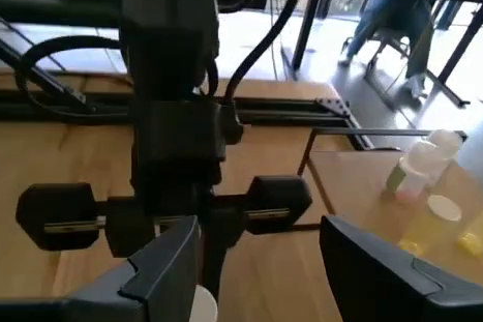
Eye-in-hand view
### Lateral offset, tool tip to the white cap at (x=444, y=207)? Answer in centimeters. Round it. Return JSON. Count right as positive.
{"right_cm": 16}

### Question for the scene: gripper goes 20 cm ahead in its facing direction — is the white cap at (x=444, y=207) still beyond it? Return JSON.
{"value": false}

